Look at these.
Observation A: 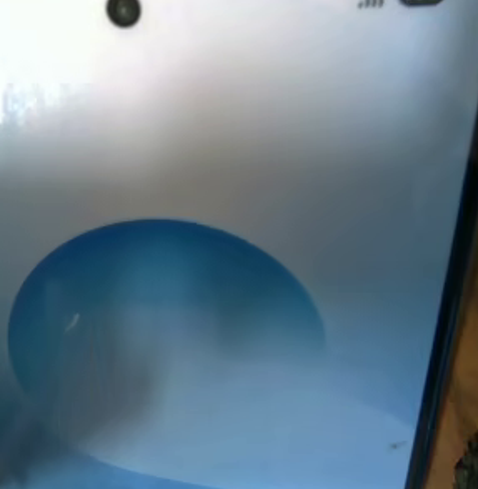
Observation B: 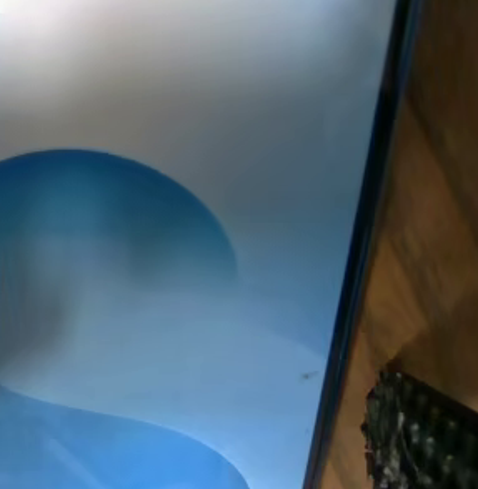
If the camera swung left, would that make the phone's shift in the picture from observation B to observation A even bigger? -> Yes.
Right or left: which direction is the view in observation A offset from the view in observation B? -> Left.
